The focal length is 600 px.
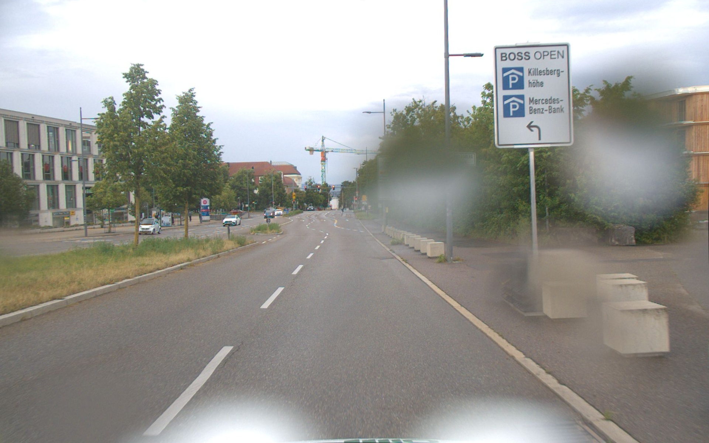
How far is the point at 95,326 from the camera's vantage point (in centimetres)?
846

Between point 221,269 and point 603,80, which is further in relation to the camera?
point 603,80

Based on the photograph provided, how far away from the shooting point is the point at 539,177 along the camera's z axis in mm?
24039

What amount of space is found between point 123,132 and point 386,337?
16.1m

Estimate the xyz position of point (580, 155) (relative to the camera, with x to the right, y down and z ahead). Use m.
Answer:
(8.65, -2.35, 23.40)

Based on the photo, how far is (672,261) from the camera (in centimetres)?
1596

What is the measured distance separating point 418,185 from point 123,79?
2802 cm

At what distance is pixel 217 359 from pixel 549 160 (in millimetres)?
21293

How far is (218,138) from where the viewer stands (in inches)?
1166

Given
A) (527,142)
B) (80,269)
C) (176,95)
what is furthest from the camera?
(176,95)

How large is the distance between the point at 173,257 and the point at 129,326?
1036 cm

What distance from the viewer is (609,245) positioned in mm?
21816

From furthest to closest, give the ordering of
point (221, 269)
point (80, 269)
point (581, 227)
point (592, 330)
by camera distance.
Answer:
point (581, 227)
point (221, 269)
point (80, 269)
point (592, 330)

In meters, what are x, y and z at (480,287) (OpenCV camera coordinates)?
(2.56, 1.41, 12.72)

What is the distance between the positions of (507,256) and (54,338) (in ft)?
49.1

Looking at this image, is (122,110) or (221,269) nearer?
(221,269)

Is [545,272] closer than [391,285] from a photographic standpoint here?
No

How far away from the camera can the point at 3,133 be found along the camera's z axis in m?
75.3

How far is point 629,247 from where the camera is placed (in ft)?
67.7

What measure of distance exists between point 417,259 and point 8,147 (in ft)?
243

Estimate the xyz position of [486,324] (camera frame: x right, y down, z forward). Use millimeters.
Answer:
(1796, 1448, 8481)

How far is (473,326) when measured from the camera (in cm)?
849

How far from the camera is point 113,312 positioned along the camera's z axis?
31.3 feet
